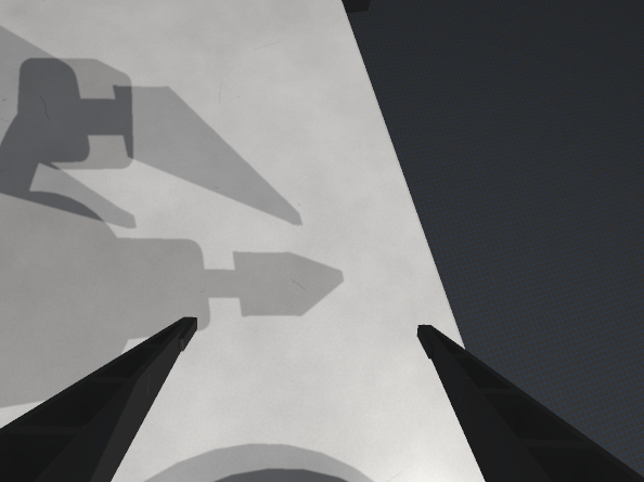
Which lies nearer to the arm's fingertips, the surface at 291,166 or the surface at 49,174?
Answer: surface at 291,166
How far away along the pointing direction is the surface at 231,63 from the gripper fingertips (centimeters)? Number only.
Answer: 11.0
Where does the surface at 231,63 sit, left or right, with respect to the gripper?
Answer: left
